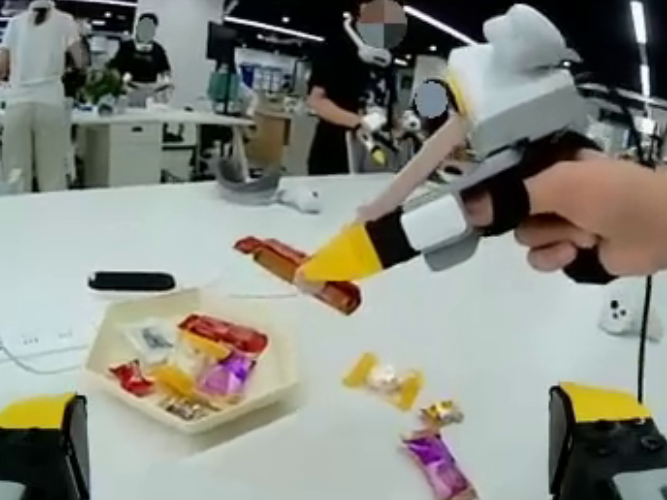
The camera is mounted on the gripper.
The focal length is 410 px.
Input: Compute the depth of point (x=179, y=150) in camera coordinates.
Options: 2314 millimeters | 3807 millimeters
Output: 3807 millimeters
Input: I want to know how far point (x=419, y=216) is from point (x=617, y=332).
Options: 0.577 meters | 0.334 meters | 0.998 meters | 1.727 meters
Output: 0.577 meters
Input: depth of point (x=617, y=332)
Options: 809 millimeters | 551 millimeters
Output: 551 millimeters
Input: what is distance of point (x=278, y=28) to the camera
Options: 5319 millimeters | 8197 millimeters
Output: 5319 millimeters
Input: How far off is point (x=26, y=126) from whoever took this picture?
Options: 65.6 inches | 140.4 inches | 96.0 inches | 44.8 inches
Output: 65.6 inches
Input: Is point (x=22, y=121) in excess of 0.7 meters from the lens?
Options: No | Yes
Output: Yes
